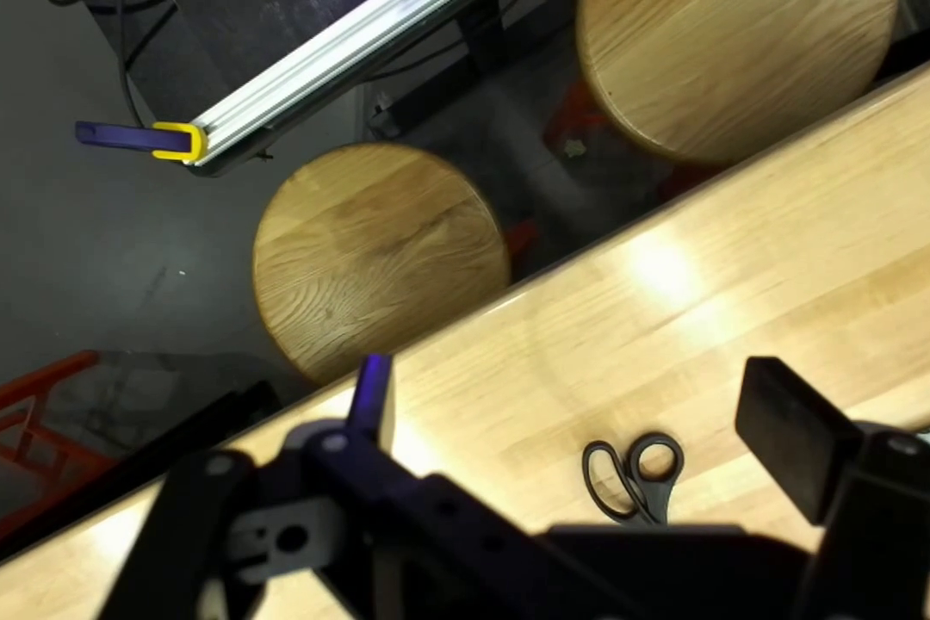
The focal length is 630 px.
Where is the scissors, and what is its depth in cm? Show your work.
Position in the image: (648, 489)
Endpoints: (586, 484), (677, 477)
Size in the image = sqrt((677 - 586)^2 + (484 - 477)^2) = 91 px
Real size: about 6.4 cm
Distance from the camera = focal length * real size / size in the image = 630 * 6.4 / 91 = 44.3 cm
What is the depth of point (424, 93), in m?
1.415
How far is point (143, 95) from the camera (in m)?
0.528
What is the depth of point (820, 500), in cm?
12.9
